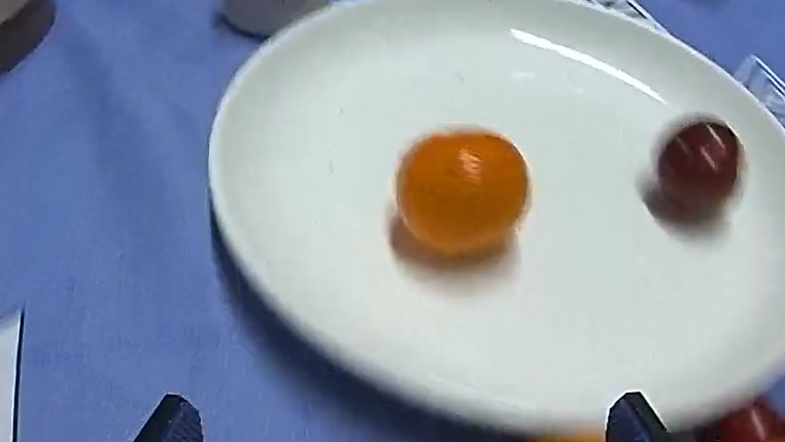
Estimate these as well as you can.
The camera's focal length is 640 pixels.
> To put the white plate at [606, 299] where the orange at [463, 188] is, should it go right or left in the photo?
Left.
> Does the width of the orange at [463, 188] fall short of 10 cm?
Yes.
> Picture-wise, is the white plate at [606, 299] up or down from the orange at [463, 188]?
Down.
